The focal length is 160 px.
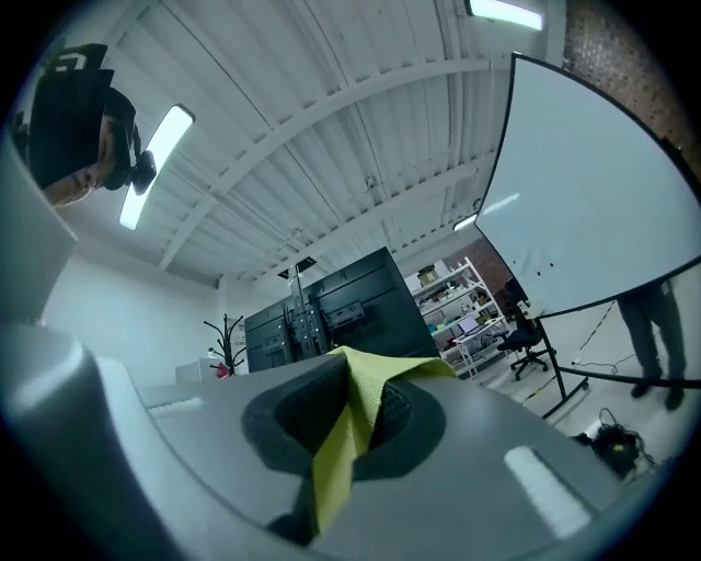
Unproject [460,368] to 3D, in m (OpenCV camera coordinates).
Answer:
(1.991, 1.693, 2.455)

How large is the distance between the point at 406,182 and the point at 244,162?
1.973 m

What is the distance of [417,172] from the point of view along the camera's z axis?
6.466 feet

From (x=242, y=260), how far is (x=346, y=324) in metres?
2.259

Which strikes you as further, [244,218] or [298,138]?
[244,218]

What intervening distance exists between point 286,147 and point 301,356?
5.594ft

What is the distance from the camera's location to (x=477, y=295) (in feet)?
9.490

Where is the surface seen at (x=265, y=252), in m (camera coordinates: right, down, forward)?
(-1.286, -0.347, 2.332)

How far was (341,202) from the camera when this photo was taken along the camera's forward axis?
2047mm

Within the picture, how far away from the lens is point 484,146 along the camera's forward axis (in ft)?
5.788

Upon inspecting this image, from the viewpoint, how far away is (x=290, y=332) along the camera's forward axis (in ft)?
2.726

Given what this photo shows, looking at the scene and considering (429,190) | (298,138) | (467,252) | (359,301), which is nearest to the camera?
(359,301)

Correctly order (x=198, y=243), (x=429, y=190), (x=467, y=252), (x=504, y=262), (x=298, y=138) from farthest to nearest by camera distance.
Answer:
(x=467, y=252), (x=429, y=190), (x=198, y=243), (x=298, y=138), (x=504, y=262)

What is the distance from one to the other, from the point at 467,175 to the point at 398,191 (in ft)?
3.729

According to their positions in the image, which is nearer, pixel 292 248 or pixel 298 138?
pixel 298 138

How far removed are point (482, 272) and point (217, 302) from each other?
568.4 centimetres

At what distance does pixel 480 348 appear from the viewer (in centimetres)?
277.9

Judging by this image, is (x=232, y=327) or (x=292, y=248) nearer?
(x=232, y=327)

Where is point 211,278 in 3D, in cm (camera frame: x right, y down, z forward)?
(-223.0, 5.4, 220.9)

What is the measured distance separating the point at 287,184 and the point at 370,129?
1031mm

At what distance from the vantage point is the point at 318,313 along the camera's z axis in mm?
777

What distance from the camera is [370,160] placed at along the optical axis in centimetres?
165.0

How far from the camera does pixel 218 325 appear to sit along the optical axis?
1896 mm
